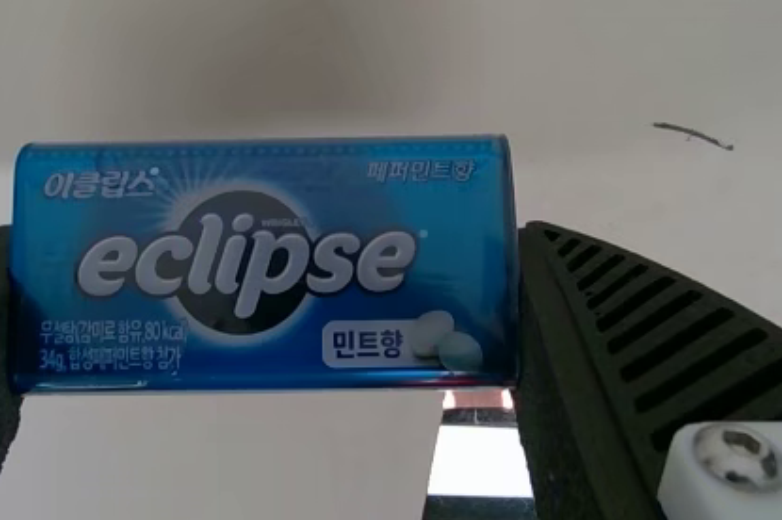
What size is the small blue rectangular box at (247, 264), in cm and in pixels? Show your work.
Real size ≈ 7.3 cm
Opposite edges: (10, 268), (517, 261)
Apparent size = √((517 − 10)² + (268 − 261)²) = 507 px
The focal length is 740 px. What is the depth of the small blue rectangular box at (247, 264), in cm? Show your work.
Depth = focal length × real size ÷ apparent size = 740 × 7.3 ÷ 507 = 10.7 cm
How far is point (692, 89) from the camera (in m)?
0.175
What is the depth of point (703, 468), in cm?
6.5
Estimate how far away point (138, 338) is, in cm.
10.3
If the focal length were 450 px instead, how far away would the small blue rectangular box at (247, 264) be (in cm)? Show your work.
Depth = focal length × real size ÷ apparent size = 450 × 7.3 ÷ 507 = 6.5 cm
